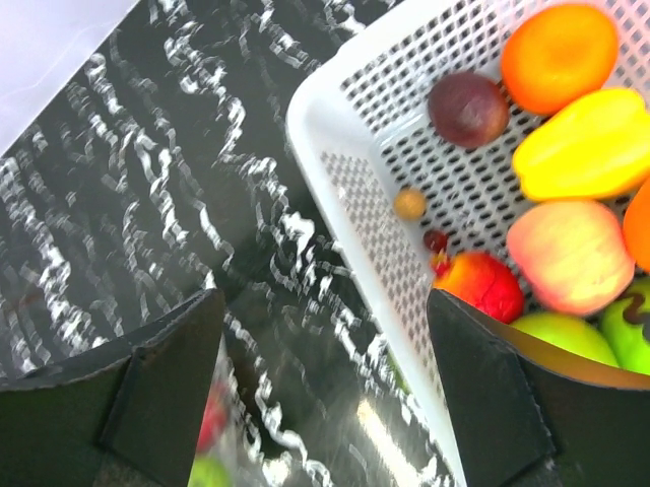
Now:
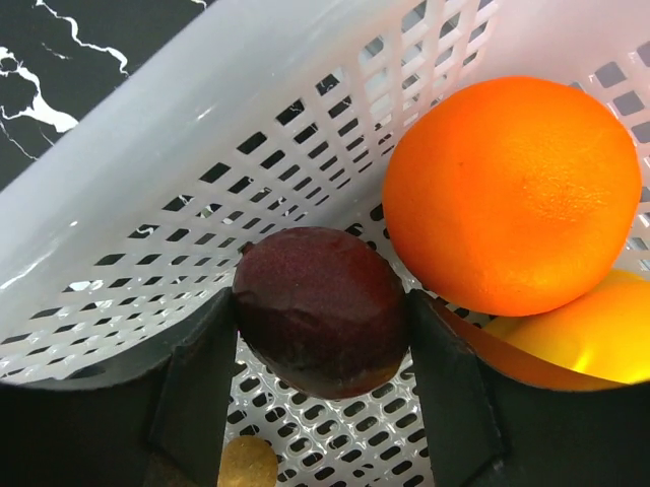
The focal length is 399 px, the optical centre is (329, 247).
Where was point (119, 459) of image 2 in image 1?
on the gripper
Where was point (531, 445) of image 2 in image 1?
on the gripper
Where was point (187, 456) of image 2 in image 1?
on the gripper
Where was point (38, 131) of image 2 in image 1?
[345, 33]
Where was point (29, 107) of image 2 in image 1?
[345, 23]
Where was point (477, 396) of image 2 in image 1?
on the gripper
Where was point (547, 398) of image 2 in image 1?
on the gripper
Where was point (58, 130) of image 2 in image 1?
[355, 33]
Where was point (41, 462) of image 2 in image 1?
on the gripper
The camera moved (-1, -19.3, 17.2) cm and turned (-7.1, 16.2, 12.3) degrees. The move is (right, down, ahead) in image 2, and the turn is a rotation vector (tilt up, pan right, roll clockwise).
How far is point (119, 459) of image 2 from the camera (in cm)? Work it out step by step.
Same point in image 1: it moves with the camera, so can't triangulate
Depth by eye ~ 6.3 cm
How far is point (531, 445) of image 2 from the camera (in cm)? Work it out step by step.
Same point in image 1: it moves with the camera, so can't triangulate
Depth by eye ~ 6.0 cm
